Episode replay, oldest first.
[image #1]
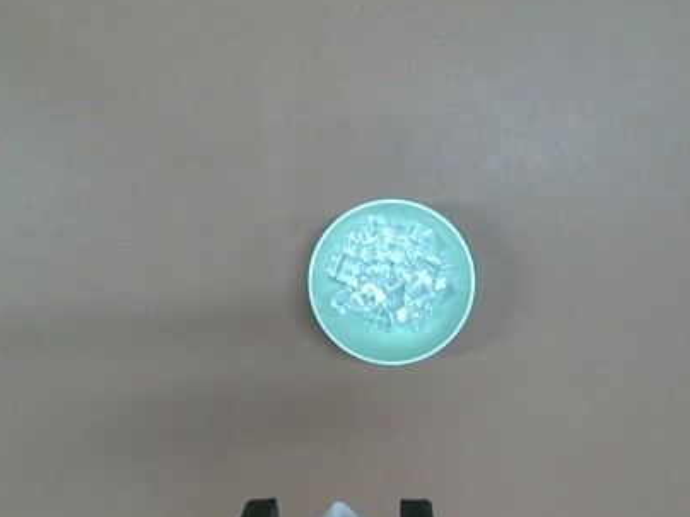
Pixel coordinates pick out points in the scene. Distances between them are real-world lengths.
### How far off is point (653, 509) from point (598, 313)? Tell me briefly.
Between point (598, 313) and point (653, 509), the distance is 0.192 m.

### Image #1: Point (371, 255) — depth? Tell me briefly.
The z-distance from the camera to point (371, 255) is 0.560 m.

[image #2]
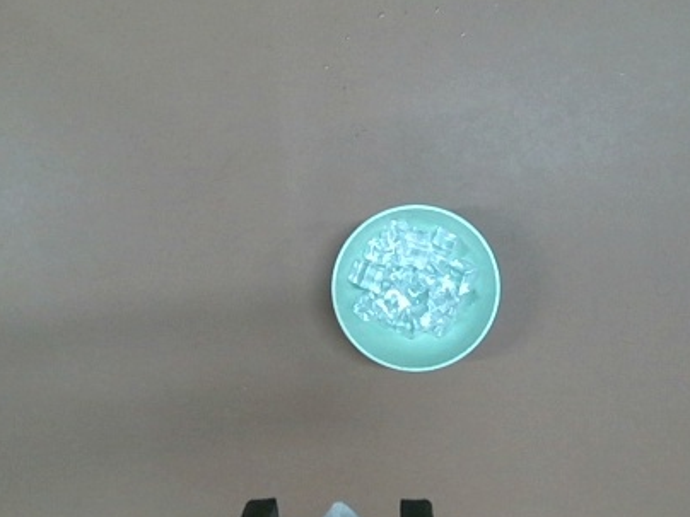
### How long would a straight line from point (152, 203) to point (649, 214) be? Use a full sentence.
Measured point to point, point (152, 203) and point (649, 214) are 0.433 m apart.

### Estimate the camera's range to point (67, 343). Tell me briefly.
The distance from the camera to point (67, 343) is 0.615 m.

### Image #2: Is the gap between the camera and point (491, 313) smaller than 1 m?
yes

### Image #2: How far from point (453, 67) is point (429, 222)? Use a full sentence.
Point (453, 67) lies at a distance from point (429, 222) of about 0.134 m.

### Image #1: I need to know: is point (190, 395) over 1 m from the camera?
no

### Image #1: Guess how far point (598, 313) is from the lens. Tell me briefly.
Judging by eye, point (598, 313) is 0.568 m from the camera.

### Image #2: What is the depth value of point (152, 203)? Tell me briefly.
The range from the camera to point (152, 203) is 0.597 m.

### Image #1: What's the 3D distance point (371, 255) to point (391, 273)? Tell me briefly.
Point (371, 255) and point (391, 273) sit about 0.024 m from each other.

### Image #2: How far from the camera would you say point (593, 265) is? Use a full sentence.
The estimated depth of point (593, 265) from the camera is 0.563 m.

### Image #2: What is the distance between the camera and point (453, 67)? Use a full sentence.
From where the picture was taken, point (453, 67) is about 0.561 m away.

